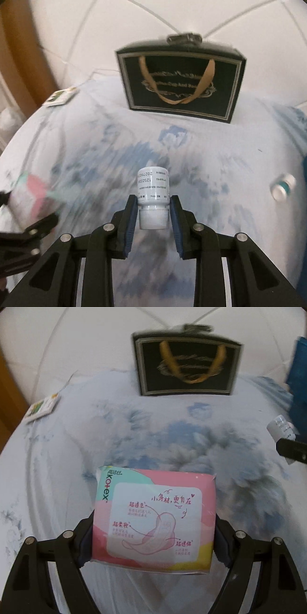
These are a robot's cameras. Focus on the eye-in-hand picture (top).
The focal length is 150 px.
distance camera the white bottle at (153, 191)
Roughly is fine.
0.11 m
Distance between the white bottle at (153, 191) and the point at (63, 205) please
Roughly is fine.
0.23 m
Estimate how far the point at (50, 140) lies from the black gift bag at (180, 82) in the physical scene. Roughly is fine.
0.40 m
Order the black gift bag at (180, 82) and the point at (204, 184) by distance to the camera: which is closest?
the point at (204, 184)
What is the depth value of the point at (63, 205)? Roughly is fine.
0.24 m
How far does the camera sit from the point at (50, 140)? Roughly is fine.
0.37 m
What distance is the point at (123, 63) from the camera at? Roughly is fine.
0.28 m
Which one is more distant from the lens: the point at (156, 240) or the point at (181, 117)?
the point at (181, 117)
